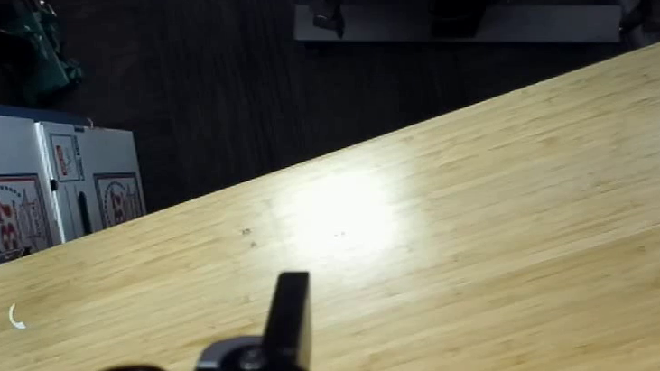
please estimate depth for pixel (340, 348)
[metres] 0.619 m
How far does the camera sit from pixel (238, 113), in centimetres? 138.9 cm
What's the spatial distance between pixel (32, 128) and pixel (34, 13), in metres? 0.446 m
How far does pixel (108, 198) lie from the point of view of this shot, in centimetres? 129.0 cm
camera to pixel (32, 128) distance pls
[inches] 42.8 in
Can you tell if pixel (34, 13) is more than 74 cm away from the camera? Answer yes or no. Yes
